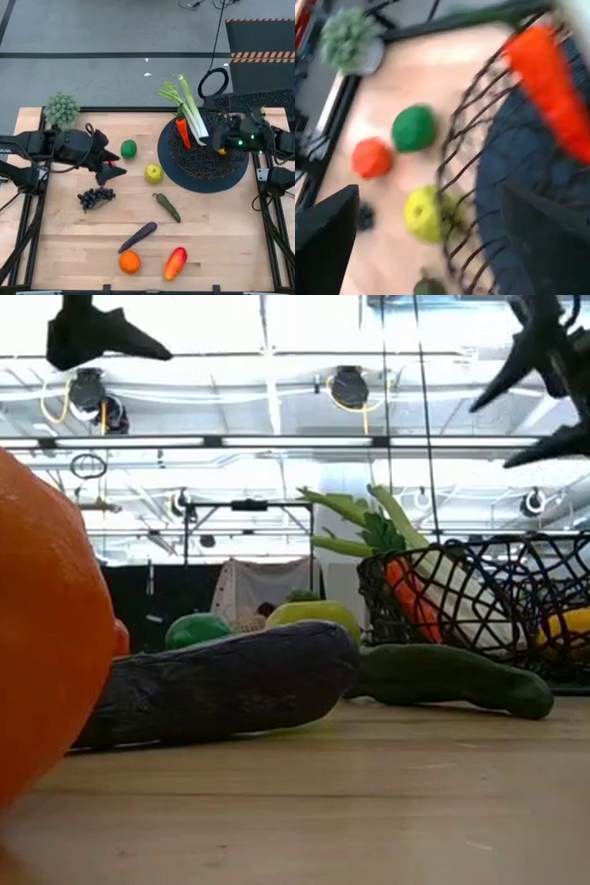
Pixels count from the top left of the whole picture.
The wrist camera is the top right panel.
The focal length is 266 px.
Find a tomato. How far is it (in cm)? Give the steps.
Location: (372, 157)
Edges: (351, 162), (392, 153)
Size in pixels = √((392 - 351)² + (162 - 153)²) = 42 px
Real size ≈ 7.8 cm
Depth = focal length · real size / size in pixels = 266 · 7.8 / 42 = 49.4 cm
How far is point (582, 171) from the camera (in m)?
0.254
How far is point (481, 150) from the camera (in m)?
0.342
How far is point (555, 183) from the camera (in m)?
0.270
